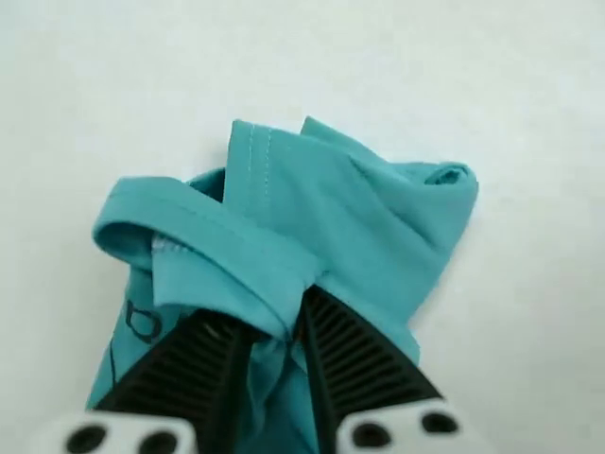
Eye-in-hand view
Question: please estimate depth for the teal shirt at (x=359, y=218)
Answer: about 14.9 cm

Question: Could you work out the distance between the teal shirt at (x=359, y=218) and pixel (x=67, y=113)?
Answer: about 15.1 cm

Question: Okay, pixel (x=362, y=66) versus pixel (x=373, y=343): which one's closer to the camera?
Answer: pixel (x=373, y=343)

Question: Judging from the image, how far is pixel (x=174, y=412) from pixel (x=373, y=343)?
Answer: about 4.7 cm

